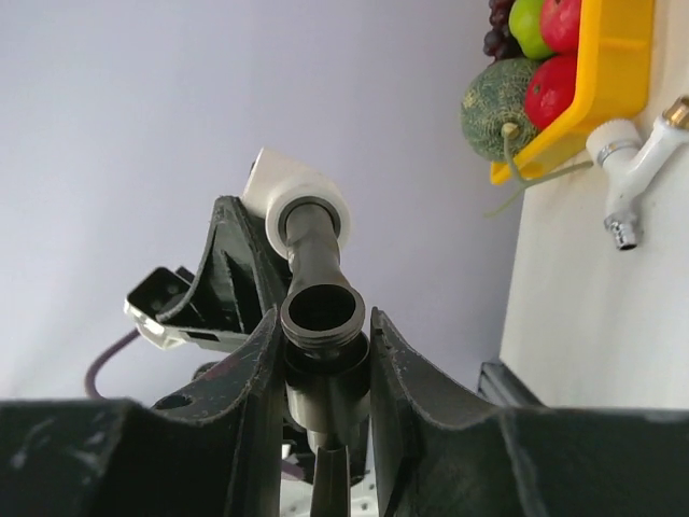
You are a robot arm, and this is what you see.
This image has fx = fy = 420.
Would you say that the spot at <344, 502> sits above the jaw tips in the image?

No.

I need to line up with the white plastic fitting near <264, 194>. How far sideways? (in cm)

Approximately 3.6 centimeters left.

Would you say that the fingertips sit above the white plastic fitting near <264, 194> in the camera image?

No.

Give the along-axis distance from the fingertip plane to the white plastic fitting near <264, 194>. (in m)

It's 0.082 meters.

